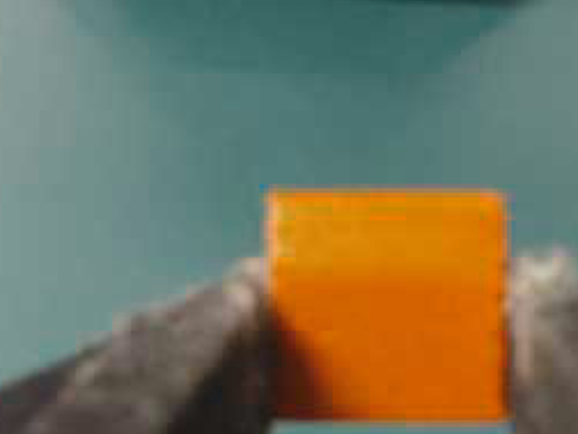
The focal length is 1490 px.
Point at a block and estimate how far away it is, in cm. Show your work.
Position in the image: (386, 301)
Opposite edges: (386, 191), (386, 421)
Apparent size = 421 - 191 = 230 px
Real size ≈ 2.4 cm
Distance from the camera = focal length * real size / apparent size = 1490 * 2.4 / 230 = 15.5 cm
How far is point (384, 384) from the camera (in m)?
0.152
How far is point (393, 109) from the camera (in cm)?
34.4
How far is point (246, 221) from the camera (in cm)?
32.6
